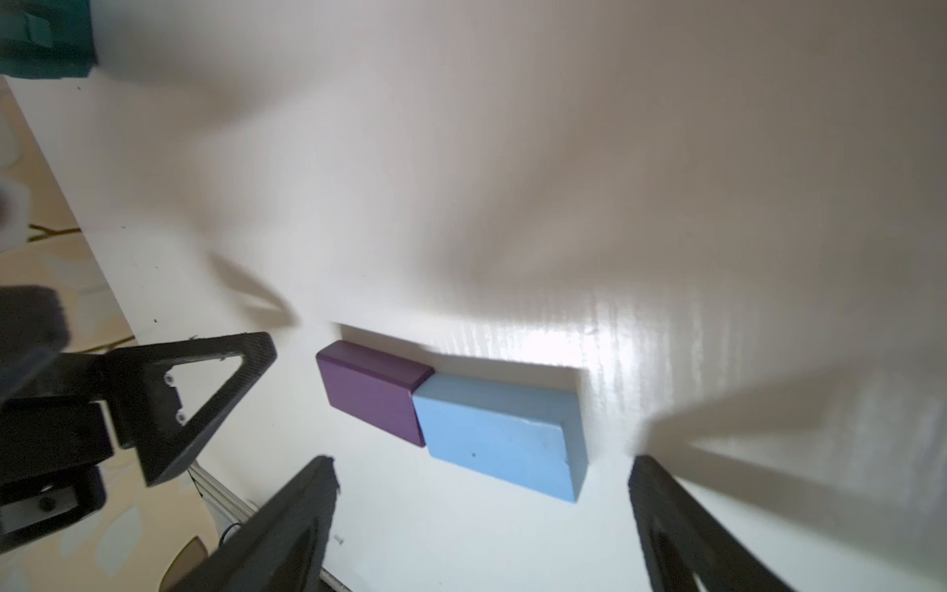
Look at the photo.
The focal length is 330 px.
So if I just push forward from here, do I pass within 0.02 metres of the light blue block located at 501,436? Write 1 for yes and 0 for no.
1

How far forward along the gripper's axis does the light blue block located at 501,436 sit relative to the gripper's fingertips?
1.5 centimetres.

